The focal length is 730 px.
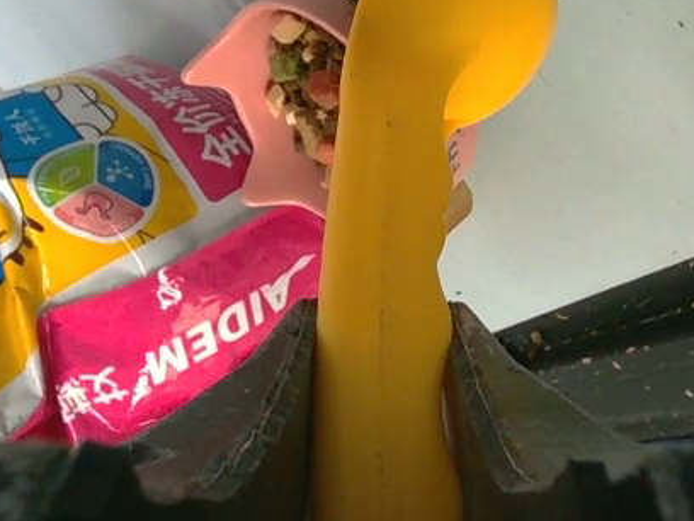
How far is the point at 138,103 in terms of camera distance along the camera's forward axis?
0.41 m

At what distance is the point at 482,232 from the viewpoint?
0.39 metres

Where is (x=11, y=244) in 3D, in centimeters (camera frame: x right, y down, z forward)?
(-16.6, -0.8, 37.1)

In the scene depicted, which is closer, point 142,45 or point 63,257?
point 63,257

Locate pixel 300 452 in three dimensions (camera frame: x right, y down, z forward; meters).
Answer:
(-0.006, 0.024, 0.093)

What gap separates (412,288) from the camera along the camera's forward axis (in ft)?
0.40

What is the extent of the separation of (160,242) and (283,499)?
313 mm

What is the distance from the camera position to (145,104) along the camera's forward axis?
410 millimetres

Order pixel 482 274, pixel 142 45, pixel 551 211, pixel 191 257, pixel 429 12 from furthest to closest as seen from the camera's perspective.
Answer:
pixel 142 45 → pixel 482 274 → pixel 191 257 → pixel 551 211 → pixel 429 12

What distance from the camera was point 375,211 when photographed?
128 mm

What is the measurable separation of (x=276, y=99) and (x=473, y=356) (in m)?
0.29

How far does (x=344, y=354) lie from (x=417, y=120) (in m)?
0.05

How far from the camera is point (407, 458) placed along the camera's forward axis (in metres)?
0.11

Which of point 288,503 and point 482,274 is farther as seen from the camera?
point 482,274

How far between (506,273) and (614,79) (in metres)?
0.15

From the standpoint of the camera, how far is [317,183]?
391 mm

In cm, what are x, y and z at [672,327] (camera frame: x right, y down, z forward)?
(15.2, 3.1, 33.5)

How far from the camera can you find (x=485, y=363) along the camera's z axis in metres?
0.10

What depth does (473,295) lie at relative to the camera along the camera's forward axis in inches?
17.27

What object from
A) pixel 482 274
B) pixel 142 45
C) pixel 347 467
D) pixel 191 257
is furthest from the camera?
pixel 142 45

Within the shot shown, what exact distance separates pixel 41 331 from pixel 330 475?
1.062 feet

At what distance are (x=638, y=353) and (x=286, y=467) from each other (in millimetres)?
314
